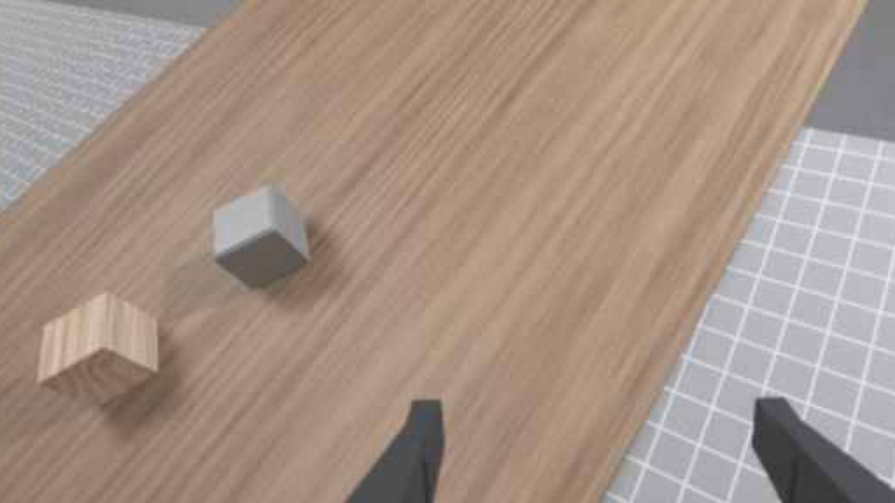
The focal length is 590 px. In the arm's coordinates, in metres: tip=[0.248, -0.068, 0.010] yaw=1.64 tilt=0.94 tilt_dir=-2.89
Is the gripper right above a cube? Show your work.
Cube: at (260, 237)
Going straight down, the gripper lands at: (622, 464)
Gap right in the picture ≈ -0.133 m
Gap up in the picture ≈ 0.088 m
Picture right, in the arm's axes = (cos(yaw), sin(yaw)) = (cos(1.64), sin(1.64)) = (-0.069, 0.998)
Picture up, in the arm's axes = (-sin(yaw), cos(yaw)) = (-0.998, -0.069)
Move = gap right * picture right + gap up * picture up = -0.133 * (-0.069, 0.998) + 0.088 * (-0.998, -0.069) = (-0.079, -0.139) m
Goal = tip + move = (0.248, -0.068) + (-0.079, -0.139) = (0.169, -0.207) m
Distance to move = sqrt((-0.079)^2 + (-0.139)^2) = 0.160 m
Lined up (within 0.02 m)? 0.160 >= 0.02, so no
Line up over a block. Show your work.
Block: at (98, 351)
Going straight down, the gripper lands at: (622, 464)
Gap right in the picture ≈ -0.193 m
Gap up in the picture ≈ 0.046 m
Picture right, in the arm's axes = (cos(yaw), sin(yaw)) = (cos(1.64), sin(1.64)) = (-0.069, 0.998)
Picture up, in the arm's axes = (-sin(yaw), cos(yaw)) = (-0.998, -0.069)
Move = gap right * picture right + gap up * picture up = -0.193 * (-0.069, 0.998) + 0.046 * (-0.998, -0.069) = (-0.033, -0.196) m
Goal = tip + move = (0.248, -0.068) + (-0.033, -0.196) = (0.215, -0.264) m
Distance to move = sqrt((-0.033)^2 + (-0.196)^2) = 0.199 m
Lined up before the move (within 0.02 m)? 0.199 >= 0.02, so no
